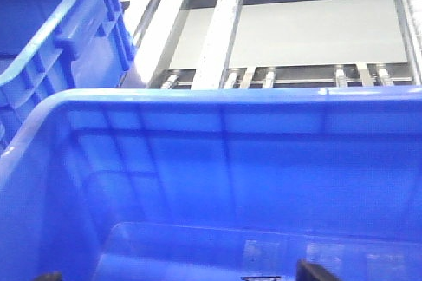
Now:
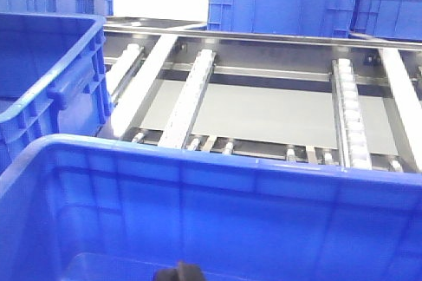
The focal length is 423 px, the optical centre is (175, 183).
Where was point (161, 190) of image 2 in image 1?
[201, 143]
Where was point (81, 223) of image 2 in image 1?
[114, 190]
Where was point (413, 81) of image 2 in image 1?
out of view
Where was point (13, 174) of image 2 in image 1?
[19, 147]
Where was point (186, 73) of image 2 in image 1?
out of view
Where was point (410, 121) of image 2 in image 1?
out of view
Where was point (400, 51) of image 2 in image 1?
out of view
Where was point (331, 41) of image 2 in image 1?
out of view
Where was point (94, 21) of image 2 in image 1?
out of view
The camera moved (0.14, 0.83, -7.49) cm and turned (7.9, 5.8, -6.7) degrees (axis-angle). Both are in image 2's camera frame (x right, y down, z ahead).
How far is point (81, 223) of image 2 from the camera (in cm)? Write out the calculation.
Same point in image 1: (114, 190)
Lens distortion: small
Corrected for the turn = (114, 190) rotated by (-7.9, -5.8, 6.7) degrees = (65, 240)
Shift in y = 240 - 223 = 17 px
Pixels from centre = 240 - 183 = 57 px
Depth = (focal length * move down - pixels from centre * move ahead) / shift = (423 * 0.83 - 57 * (-7.49)) / 17 = (351.09 - (-426.93)) / 17 = 778.02 / 17 = 45.8 cm
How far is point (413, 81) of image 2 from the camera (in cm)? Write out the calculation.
Same point in image 1: out of view, so can't triangulate
Depth by eye ≈ 94.3 cm
